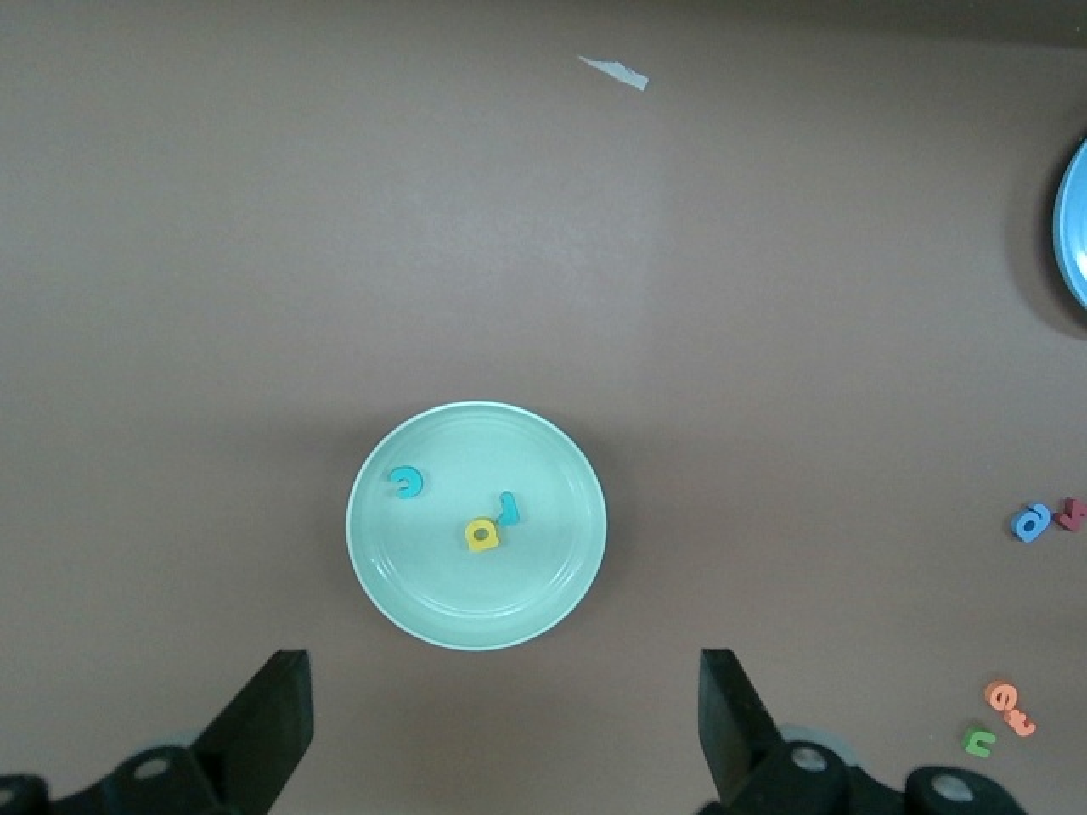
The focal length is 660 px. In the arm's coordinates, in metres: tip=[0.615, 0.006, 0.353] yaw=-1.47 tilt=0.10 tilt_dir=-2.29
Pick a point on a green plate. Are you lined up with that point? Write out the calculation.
Green plate: at (462, 598)
Going straight down, the gripper lands at: (503, 422)
Error right in the picture ≈ -0.038 m
Error up in the picture ≈ -0.143 m
Picture right, in the arm's axes = (cos(yaw), sin(yaw)) = (cos(-1.47), sin(-1.47)) = (0.101, -0.995)
Picture up, in the arm's axes = (-sin(yaw), cos(yaw)) = (0.995, 0.101)
Move = error right × picture right + error up × picture up = -0.038 × (0.101, -0.995) + (-0.143) × (0.995, 0.101) = (-0.146, 0.023) m
New position = tip + move = (0.615, 0.006) + (-0.146, 0.023) = (0.469, 0.029) m
Distance to move = √((-0.146)² + 0.023²) = 0.148 m
Lined up (within 0.02 m)? 0.148 ≥ 0.02, so no
